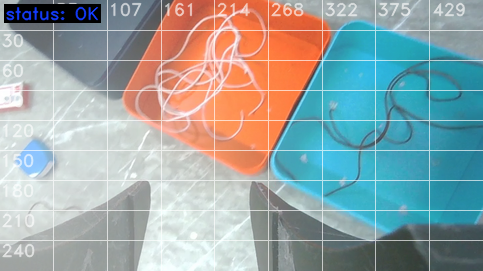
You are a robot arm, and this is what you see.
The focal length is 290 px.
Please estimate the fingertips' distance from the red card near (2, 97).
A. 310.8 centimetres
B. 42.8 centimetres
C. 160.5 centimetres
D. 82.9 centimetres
B.
